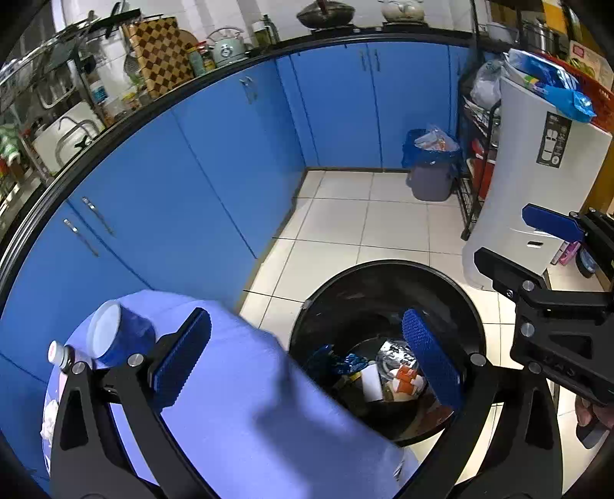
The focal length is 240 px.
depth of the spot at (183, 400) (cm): 15.6
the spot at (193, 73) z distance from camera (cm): 93.6
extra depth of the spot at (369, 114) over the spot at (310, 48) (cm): 20.3
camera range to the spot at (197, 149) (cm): 60.6
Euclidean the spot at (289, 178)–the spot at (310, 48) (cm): 68.0
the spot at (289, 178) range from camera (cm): 117.3
